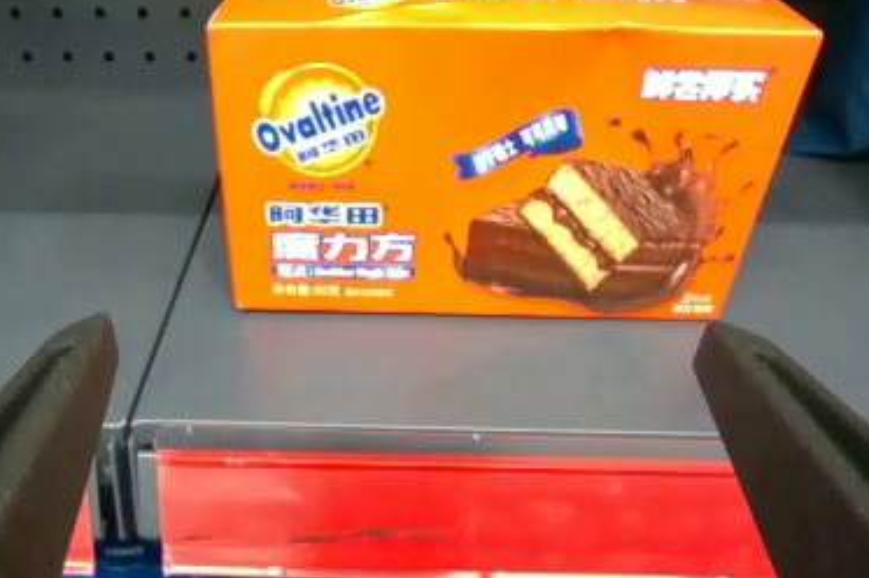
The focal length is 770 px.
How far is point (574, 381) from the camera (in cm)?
25.7
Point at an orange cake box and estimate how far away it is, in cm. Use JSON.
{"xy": [497, 152], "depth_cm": 23.9}
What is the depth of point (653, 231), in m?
0.260
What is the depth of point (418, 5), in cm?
22.0
